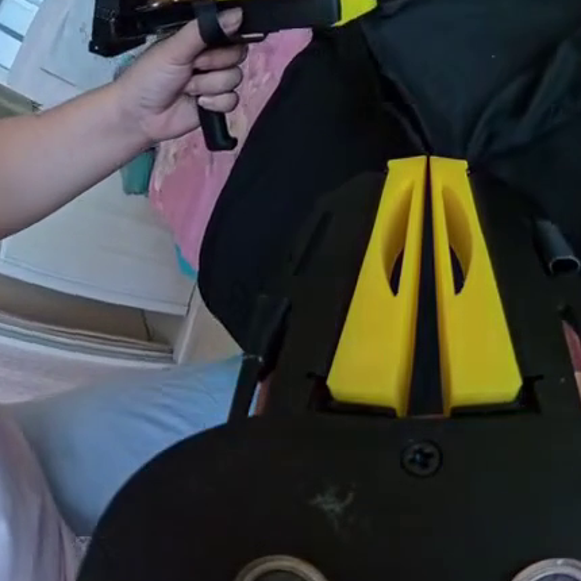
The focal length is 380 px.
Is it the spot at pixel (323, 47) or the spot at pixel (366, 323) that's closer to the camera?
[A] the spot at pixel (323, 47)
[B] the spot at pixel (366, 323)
B
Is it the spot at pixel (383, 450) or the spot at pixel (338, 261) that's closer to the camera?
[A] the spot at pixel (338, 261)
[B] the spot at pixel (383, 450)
B
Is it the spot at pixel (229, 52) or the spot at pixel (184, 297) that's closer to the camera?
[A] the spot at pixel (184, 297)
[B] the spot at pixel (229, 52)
B
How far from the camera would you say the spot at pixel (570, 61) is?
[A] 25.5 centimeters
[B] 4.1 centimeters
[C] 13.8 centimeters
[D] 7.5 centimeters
C
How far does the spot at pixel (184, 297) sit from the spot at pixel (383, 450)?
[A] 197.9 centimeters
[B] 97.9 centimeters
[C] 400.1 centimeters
A
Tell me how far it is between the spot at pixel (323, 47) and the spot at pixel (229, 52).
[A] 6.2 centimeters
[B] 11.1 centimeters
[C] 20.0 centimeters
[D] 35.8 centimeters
C
